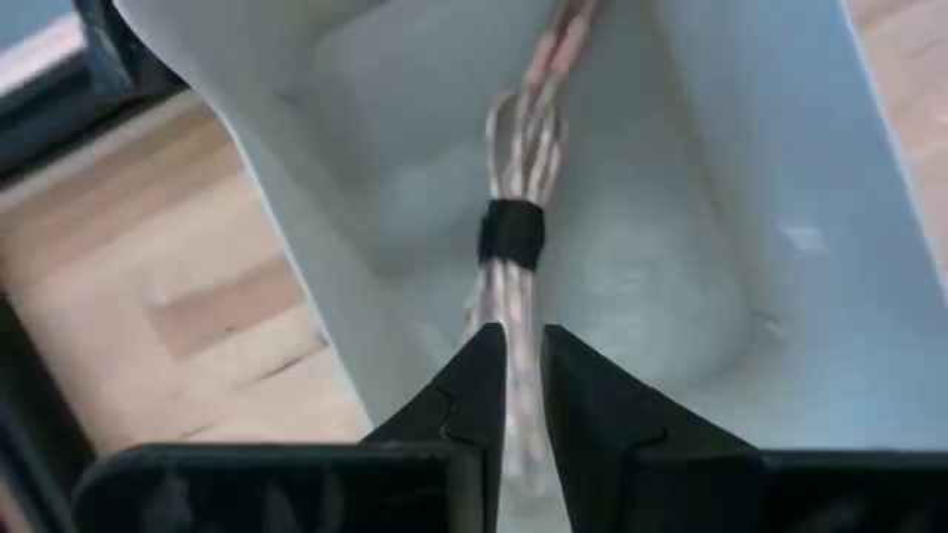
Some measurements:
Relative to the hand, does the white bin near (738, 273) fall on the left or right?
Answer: Right, as far as I can tell.
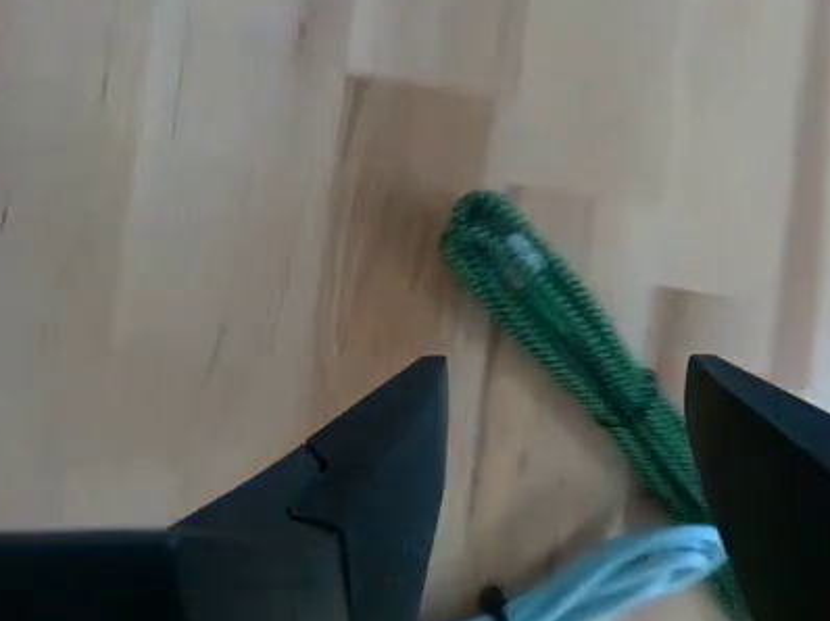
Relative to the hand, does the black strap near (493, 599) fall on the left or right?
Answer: Left, as far as I can tell.
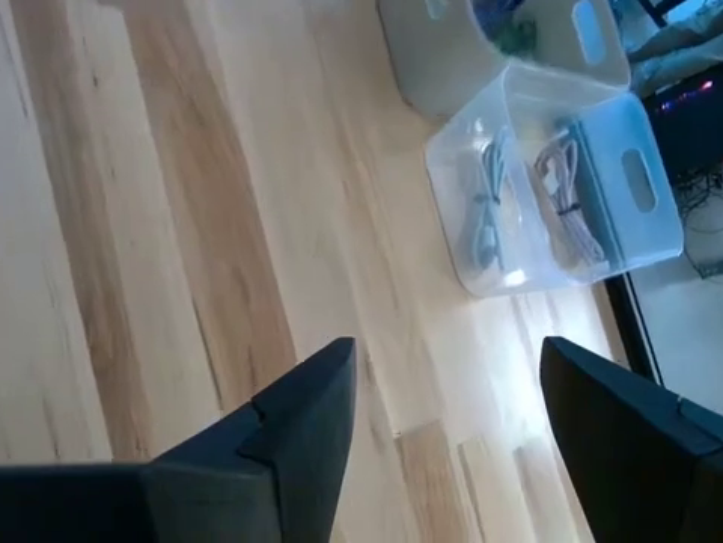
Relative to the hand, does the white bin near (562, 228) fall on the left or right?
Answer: Right, as far as I can tell.
